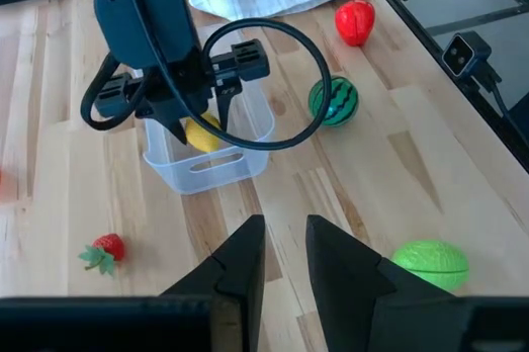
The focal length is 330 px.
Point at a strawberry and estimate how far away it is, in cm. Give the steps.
Position in the image: (104, 253)
Opposite edges: (94, 267), (115, 234)
Span in pixels = √((115 - 94)² + (267 - 234)²) = 39 px
Physical span ≈ 3.8 cm
Distance from the camera = focal length × physical span / span in pixels = 330 × 3.8 / 39 = 32.2 cm
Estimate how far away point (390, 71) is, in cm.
47.9
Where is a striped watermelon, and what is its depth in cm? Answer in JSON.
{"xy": [343, 106], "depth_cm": 39.6}
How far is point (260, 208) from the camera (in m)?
0.38
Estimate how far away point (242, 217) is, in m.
0.38
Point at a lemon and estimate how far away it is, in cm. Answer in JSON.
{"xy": [201, 143], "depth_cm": 33.5}
